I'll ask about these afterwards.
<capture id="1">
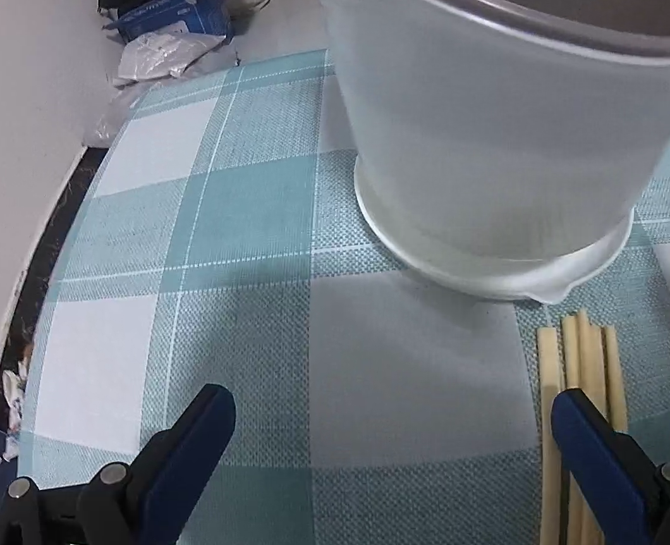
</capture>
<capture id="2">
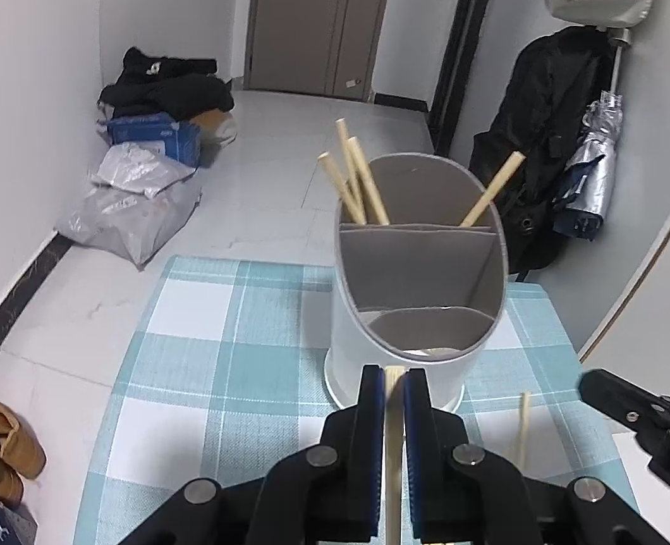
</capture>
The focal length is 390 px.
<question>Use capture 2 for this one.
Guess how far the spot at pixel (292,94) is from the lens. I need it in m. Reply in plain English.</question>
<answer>About 2.393 m.</answer>
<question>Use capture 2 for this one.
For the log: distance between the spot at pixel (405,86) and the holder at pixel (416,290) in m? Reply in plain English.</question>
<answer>About 2.420 m.</answer>
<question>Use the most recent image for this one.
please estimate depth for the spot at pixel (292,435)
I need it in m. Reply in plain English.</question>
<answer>I'd estimate 0.273 m.</answer>
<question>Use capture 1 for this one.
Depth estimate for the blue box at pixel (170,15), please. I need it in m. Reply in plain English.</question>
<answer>Roughly 0.903 m from the viewpoint.</answer>
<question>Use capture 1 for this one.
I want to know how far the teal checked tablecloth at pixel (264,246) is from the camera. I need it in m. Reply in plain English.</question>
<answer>It's 0.164 m away.</answer>
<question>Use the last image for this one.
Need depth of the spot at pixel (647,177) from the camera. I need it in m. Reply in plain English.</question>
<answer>The spot at pixel (647,177) sits about 0.380 m away.</answer>
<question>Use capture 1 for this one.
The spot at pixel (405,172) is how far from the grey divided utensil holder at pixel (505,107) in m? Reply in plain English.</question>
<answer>Around 0.038 m.</answer>
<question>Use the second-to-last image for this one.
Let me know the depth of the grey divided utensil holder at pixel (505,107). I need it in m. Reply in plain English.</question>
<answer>0.062 m, roughly.</answer>
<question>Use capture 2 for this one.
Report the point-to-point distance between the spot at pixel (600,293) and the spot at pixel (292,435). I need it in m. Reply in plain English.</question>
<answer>Around 0.472 m.</answer>
